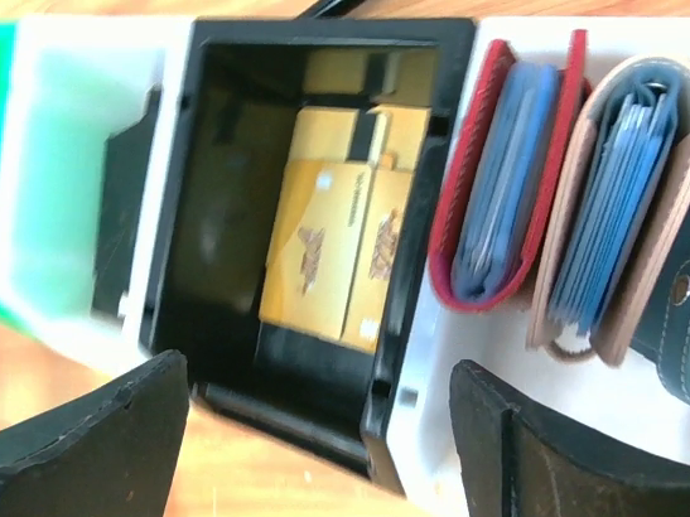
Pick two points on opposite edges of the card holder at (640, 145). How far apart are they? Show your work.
Real span: about 2.8 cm
Edge pixels: (557, 184), (676, 230)
Apparent span = sqrt((676 - 557)^2 + (230 - 184)^2) = 128 px
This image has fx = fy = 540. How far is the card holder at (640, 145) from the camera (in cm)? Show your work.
Depth = focal length * real span / apparent span = 540 * 2.8 / 128 = 11.8 cm
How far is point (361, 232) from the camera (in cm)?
26.0
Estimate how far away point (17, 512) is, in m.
0.072
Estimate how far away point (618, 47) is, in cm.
14.2
